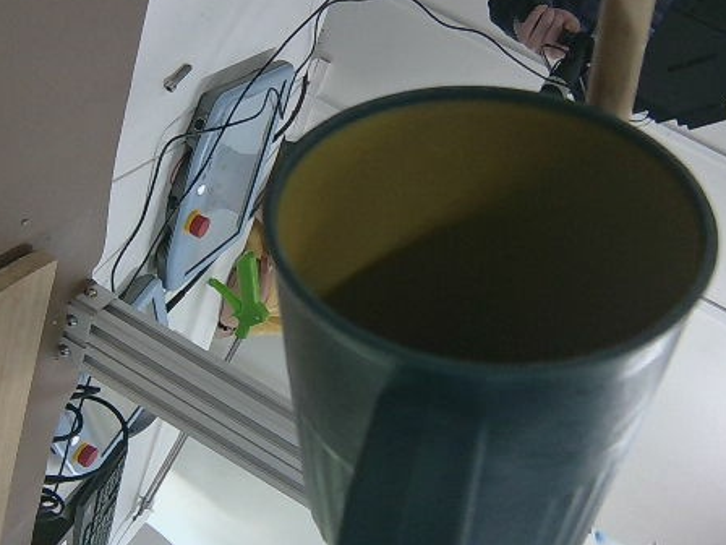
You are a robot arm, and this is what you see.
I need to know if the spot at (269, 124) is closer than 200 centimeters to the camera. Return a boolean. True
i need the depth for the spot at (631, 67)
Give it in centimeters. 15.9 centimeters.
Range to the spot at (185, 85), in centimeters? 81.2 centimeters.
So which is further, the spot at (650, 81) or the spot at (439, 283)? The spot at (650, 81).
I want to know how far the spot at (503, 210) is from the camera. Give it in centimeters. 17.3 centimeters.
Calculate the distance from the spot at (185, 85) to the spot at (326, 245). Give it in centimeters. 70.1 centimeters.
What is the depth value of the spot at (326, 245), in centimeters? 16.6 centimeters.
